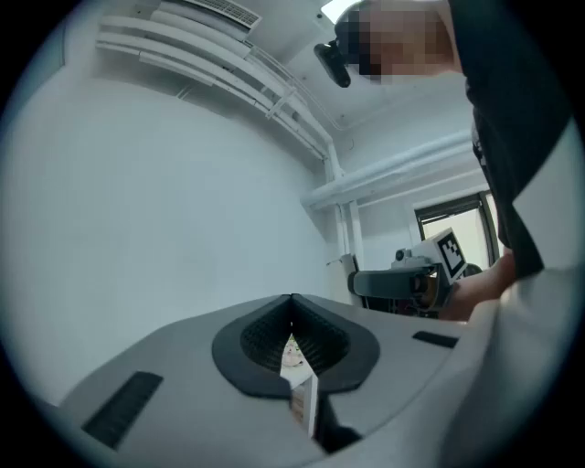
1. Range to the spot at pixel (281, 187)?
141.9 centimeters
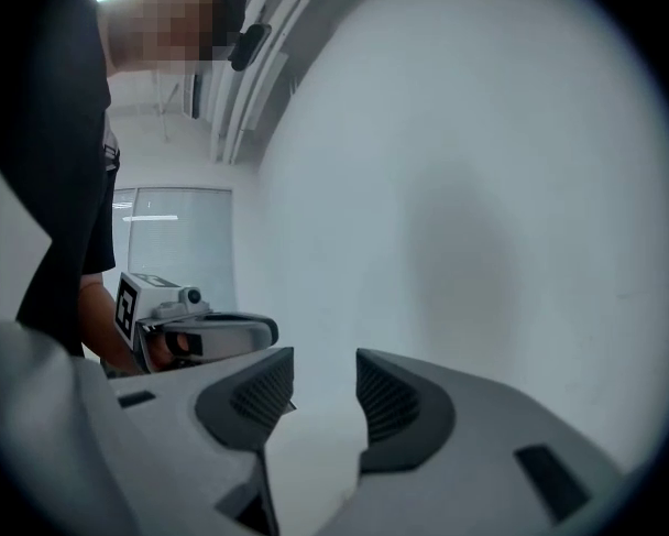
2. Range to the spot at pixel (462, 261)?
31.4 centimeters
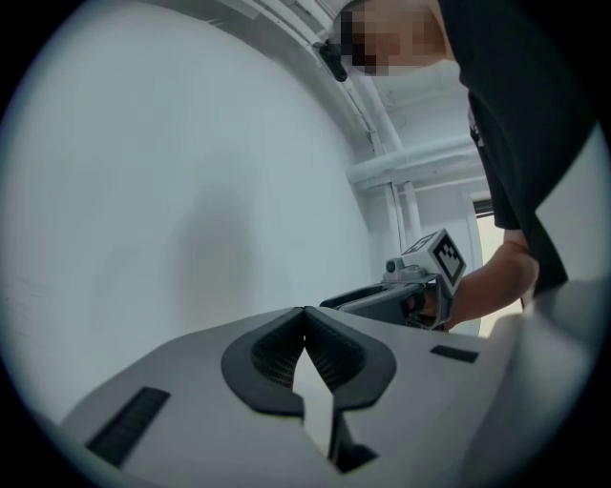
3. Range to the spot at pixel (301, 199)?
69.7 centimeters
